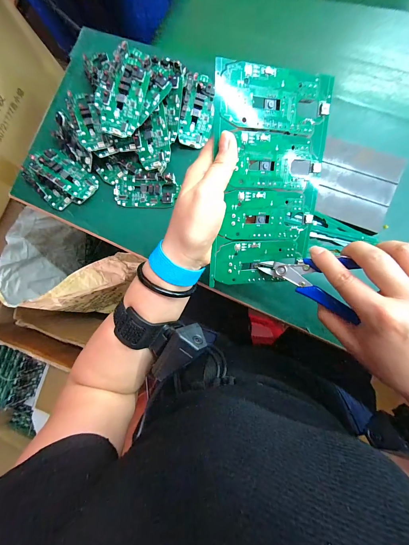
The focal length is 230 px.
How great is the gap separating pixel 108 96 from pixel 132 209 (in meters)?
0.136

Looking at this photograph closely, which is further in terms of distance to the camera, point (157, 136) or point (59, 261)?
point (59, 261)

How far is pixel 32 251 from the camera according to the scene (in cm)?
57.9

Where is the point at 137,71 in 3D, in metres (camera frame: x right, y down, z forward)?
(-0.084, -0.250, 0.285)

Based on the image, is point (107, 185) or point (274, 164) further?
point (107, 185)

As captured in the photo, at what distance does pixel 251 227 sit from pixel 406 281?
12.8 cm

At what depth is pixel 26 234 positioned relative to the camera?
0.550 m

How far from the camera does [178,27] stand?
380mm

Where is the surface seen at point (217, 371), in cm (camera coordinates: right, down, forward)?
(2.0, 15.7, 36.3)

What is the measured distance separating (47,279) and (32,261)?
0.071 m

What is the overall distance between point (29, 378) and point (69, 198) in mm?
619

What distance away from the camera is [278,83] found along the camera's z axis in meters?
0.193

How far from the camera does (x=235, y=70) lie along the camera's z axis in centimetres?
18.2

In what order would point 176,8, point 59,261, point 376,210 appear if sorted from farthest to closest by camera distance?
point 59,261, point 176,8, point 376,210

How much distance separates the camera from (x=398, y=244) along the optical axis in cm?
18.1

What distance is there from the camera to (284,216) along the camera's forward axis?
9.10 inches

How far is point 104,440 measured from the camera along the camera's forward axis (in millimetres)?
211

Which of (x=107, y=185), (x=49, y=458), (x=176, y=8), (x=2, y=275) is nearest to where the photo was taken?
(x=49, y=458)

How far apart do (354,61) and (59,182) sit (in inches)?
17.67

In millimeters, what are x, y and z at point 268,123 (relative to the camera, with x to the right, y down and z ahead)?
(56, -131, 201)

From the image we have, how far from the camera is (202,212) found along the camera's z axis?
0.184 meters

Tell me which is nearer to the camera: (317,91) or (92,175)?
(317,91)

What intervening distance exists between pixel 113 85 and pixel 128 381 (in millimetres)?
355
